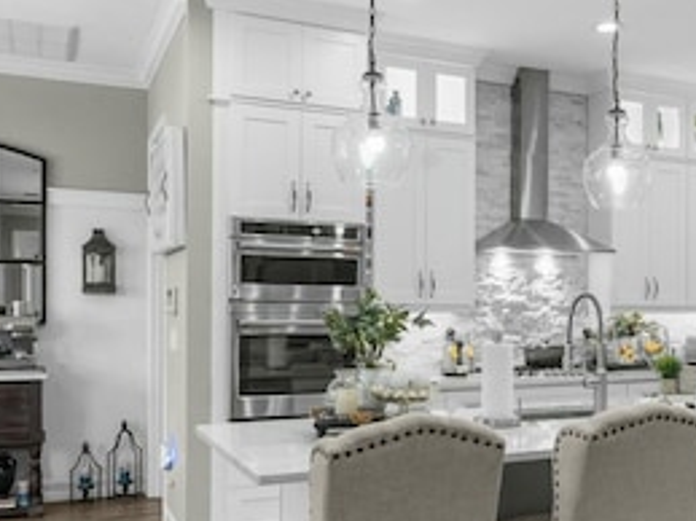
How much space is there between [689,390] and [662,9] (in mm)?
2187

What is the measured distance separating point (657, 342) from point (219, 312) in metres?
2.57

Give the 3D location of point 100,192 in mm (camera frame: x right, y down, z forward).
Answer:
(-1643, -463, 6794)

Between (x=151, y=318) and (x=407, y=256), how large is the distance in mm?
2098

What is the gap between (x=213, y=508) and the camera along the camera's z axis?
4953 mm

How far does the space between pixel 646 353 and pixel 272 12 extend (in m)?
2.97

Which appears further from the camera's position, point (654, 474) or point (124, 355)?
point (124, 355)

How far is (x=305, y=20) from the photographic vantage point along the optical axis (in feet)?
16.9

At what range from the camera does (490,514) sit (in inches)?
94.0

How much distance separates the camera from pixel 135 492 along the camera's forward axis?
6715 mm

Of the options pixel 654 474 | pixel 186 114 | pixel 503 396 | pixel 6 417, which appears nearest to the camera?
pixel 654 474

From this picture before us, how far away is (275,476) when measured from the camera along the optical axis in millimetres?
2478

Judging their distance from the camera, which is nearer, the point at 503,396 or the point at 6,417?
the point at 503,396

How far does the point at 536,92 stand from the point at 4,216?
359 cm

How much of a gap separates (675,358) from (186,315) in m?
2.54

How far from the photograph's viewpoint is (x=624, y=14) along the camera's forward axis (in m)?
4.99

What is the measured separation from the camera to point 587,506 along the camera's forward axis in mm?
2510

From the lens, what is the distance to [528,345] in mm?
6211

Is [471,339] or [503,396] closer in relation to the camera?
[503,396]

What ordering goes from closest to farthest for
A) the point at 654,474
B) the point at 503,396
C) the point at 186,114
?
the point at 654,474 < the point at 503,396 < the point at 186,114

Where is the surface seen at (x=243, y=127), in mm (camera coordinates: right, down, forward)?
(-521, -694, 5072)

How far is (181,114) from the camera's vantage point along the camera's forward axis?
517 centimetres

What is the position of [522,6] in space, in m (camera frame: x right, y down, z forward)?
(0.95, -1.37, 4.95)
